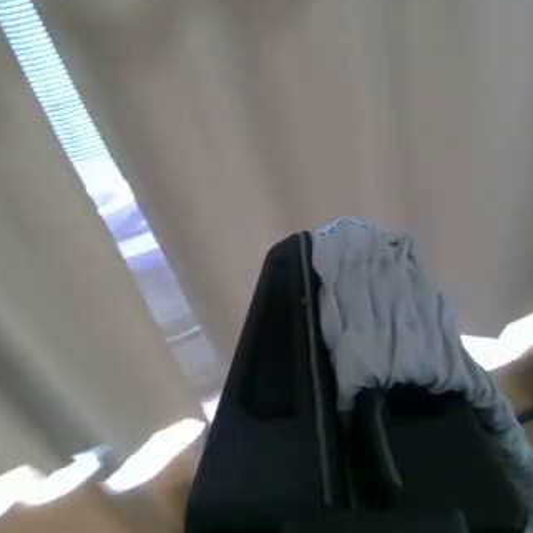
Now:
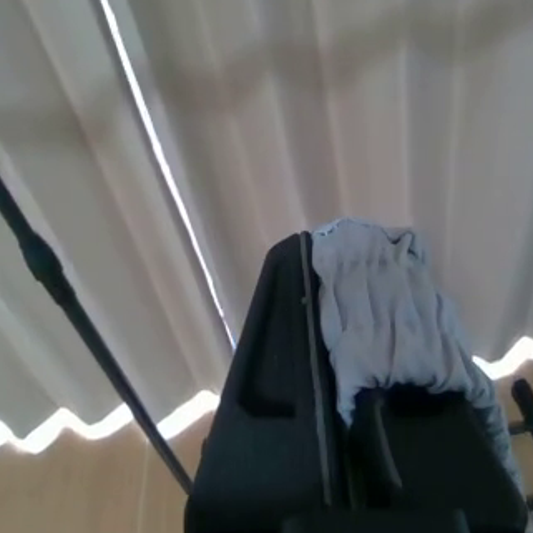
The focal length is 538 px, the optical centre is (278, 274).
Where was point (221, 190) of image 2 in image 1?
[157, 170]
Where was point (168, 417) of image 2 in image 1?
[135, 466]
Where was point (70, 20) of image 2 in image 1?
out of view
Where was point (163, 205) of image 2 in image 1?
[87, 195]
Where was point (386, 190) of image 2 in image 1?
[353, 147]
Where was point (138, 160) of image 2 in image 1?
[46, 139]
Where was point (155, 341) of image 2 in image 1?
[105, 374]
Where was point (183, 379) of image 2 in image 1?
[147, 417]
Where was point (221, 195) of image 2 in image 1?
[158, 177]
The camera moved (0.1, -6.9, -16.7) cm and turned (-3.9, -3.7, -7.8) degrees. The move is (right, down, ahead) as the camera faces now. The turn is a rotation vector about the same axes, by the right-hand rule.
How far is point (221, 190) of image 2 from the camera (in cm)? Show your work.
Same point in image 1: (157, 170)
Lens distortion: small
Corrected for the turn = (157, 170) rotated by (3.9, 3.7, 7.8) degrees = (209, 120)
Shift in y = 120 - 190 = -70 px
Pixels from centre = 120 - 274 = -154 px
Depth = (focal length * move down - pixels from centre * move ahead) / shift = (538 * (-6.9) - (-154) * (-16.7)) / (-70) = (-3712.2 - 2571.8) / (-70) = -6284 / (-70) = 89.8 cm
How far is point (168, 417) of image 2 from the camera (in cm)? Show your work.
Same point in image 1: (135, 466)
Lens distortion: small
Corrected for the turn = (135, 466) rotated by (3.9, 3.7, 7.8) degrees = (153, 405)
Shift in x = 153 - 168 = -15 px
Pixels from centre = 153 - 278 = -125 px
Depth = (focal length * move right - pixels from centre * move ahead) / shift = (538 * 0.1 - (-125) * (-16.7)) / (-15) = (53.8 - 2087.5) / (-15) = -2033.7 / (-15) = 135.6 cm
